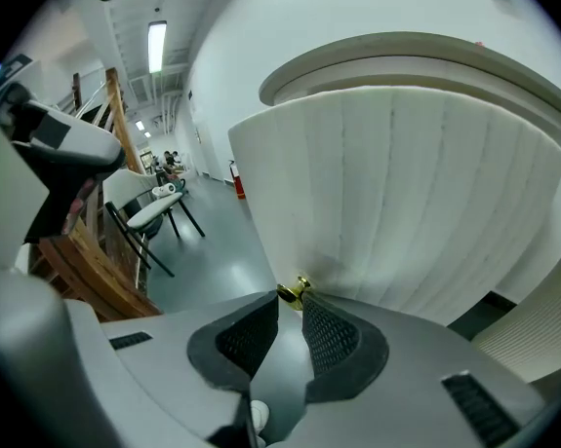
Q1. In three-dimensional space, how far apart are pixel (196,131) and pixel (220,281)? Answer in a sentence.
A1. I get 315 centimetres.

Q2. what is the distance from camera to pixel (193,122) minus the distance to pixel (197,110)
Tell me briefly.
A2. Around 41 centimetres deeper.

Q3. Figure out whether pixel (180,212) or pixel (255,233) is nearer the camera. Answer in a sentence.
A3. Pixel (255,233) is closest.

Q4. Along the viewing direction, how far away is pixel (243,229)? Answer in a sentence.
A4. Pixel (243,229) sits about 124 centimetres away.

